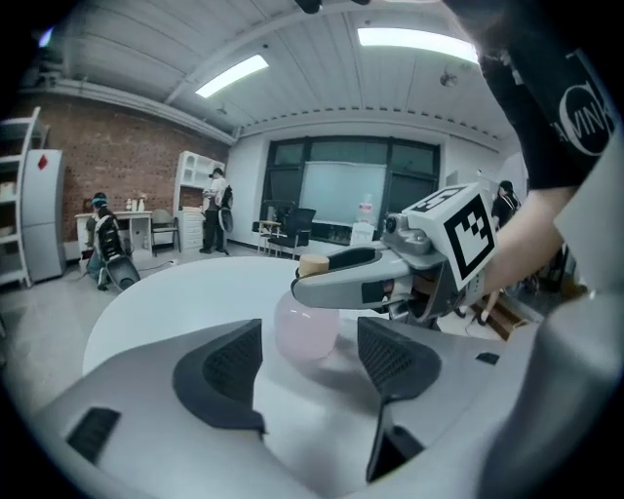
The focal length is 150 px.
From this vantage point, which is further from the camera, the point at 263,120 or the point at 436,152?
the point at 263,120

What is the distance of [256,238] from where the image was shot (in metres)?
3.027

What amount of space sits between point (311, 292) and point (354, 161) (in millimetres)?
2995

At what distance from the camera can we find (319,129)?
233.6cm

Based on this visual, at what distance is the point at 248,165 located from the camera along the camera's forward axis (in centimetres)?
287.9

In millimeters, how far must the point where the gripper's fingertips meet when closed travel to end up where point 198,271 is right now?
346

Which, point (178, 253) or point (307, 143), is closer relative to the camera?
point (178, 253)

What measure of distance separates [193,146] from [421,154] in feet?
14.572

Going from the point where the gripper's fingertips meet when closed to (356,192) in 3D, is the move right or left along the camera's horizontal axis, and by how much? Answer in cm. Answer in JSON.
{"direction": "right", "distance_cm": 81.5}

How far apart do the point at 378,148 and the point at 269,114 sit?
87.34 inches

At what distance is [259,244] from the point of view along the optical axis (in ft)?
8.909

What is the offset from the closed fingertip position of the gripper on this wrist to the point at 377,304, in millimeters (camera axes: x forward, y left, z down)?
(3, -48, -5)

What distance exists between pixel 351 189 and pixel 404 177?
0.964 m

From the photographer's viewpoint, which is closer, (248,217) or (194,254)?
(194,254)

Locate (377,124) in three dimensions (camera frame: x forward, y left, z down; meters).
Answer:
(1.882, -1.096, -2.037)

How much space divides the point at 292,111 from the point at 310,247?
2.655 m

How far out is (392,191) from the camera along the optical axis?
2281 millimetres

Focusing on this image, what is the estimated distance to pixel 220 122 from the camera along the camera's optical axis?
93.26 inches

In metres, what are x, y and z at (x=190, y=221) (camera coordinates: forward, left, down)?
(2.140, 2.116, -0.452)

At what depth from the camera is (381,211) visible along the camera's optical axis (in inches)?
93.40

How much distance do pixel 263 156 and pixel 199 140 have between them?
1477 millimetres

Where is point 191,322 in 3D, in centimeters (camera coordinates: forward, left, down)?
(17.1, 18.0, 11.3)

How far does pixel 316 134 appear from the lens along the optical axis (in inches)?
100.95

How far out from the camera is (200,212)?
2288 mm

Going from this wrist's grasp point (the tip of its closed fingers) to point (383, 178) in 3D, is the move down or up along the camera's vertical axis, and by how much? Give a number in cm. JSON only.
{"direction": "up", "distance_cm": 127.6}
